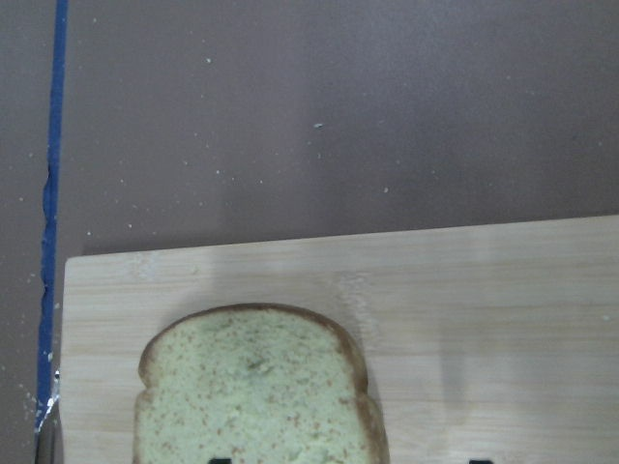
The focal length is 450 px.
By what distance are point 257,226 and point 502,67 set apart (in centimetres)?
14.6

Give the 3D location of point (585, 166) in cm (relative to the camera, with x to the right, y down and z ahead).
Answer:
(12.4, -2.9, 20.2)

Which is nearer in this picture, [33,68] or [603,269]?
[603,269]

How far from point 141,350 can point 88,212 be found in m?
0.095

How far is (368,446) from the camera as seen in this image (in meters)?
0.179

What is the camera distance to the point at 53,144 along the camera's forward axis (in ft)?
0.938

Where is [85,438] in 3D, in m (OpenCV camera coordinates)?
(-0.118, 0.109, 0.233)

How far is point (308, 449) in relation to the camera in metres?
0.183

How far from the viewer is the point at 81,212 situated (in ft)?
0.894

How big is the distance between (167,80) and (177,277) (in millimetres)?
122

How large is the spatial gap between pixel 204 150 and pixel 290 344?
12.6 cm

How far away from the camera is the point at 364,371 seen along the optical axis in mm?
195

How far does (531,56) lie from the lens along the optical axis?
0.215m

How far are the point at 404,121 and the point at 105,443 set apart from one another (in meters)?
0.225

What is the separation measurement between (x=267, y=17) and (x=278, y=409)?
0.688 feet

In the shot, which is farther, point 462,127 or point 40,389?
point 40,389

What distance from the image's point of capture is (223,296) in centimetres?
22.5

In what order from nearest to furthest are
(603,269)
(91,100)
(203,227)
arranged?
(603,269)
(203,227)
(91,100)

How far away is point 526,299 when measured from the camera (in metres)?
0.190

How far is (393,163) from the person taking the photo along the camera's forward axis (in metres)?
0.226

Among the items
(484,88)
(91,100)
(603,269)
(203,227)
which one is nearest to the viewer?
(603,269)

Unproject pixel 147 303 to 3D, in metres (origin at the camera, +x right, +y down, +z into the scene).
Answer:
(-0.086, 0.038, 0.235)

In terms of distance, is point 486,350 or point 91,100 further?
point 91,100
